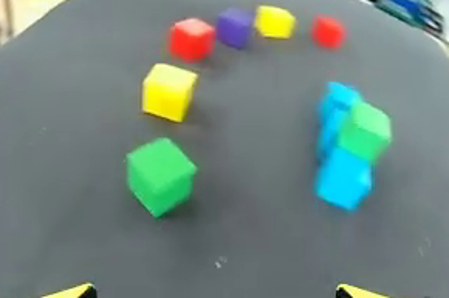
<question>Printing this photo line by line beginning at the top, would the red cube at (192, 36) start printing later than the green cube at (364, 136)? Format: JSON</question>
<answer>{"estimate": "no"}</answer>
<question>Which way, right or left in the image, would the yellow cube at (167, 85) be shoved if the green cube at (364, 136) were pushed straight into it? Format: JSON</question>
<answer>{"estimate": "left"}</answer>
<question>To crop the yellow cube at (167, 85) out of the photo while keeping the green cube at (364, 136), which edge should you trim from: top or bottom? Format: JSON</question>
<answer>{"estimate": "top"}</answer>
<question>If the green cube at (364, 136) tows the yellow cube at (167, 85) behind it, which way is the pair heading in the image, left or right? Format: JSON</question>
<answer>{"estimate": "right"}</answer>
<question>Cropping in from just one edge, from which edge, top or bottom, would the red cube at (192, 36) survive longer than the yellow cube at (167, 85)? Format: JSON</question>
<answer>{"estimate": "bottom"}</answer>
